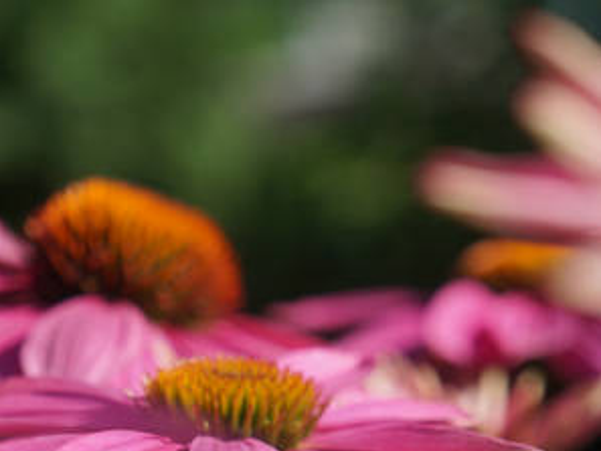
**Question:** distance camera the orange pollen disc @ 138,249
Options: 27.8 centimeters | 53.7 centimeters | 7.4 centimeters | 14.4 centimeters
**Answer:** 27.8 centimeters

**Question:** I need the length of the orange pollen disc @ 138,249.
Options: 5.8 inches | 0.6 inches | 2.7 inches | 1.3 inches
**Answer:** 1.3 inches

